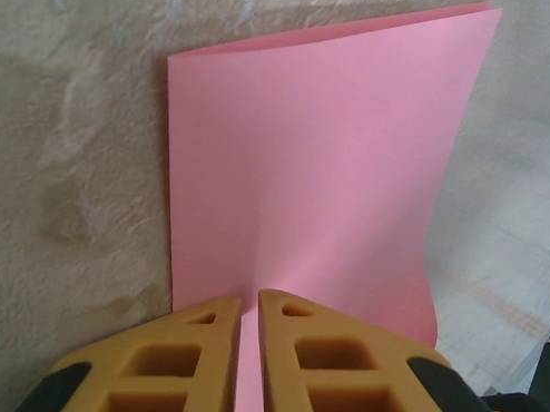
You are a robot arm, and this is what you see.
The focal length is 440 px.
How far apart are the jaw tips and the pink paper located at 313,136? 40 millimetres
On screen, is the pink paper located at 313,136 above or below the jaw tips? above
